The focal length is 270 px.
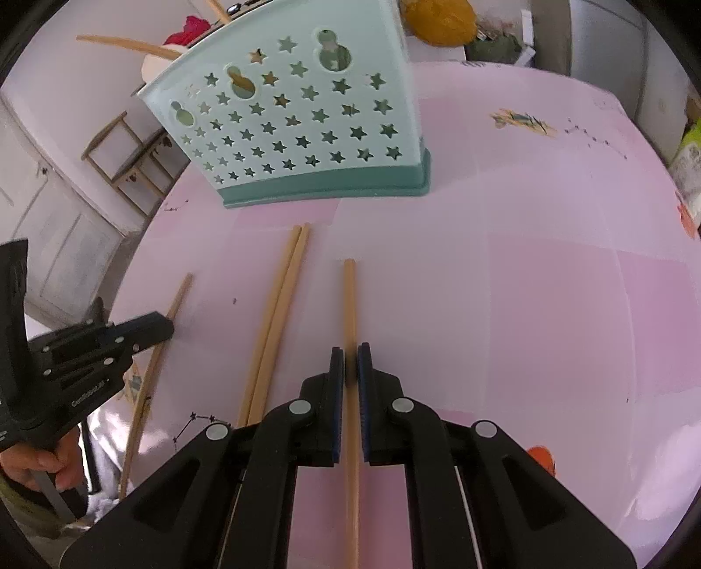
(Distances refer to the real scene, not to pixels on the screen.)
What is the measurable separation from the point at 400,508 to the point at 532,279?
4.98 inches

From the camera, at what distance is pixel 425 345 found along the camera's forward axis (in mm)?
119

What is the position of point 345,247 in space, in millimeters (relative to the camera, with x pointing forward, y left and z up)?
(159, 2, 25)

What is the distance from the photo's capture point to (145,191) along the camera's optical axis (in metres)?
1.284

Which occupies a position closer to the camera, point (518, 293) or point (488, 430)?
point (488, 430)

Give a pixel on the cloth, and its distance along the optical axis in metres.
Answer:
[525, 285], 0.115 metres

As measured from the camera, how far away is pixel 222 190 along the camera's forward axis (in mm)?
199

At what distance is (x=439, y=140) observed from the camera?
184 millimetres

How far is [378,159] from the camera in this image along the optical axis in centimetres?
14.6

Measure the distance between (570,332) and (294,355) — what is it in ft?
0.466

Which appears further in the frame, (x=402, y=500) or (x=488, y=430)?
(x=402, y=500)

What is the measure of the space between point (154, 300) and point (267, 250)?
127 mm

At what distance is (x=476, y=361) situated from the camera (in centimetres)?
10.8

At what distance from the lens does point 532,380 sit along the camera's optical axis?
0.095 m

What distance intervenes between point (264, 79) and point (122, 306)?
0.878 ft

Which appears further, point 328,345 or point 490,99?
point 490,99

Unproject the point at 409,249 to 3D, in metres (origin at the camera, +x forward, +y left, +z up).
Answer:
(0.145, -0.034, 0.022)

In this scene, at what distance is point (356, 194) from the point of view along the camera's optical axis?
17.3 centimetres
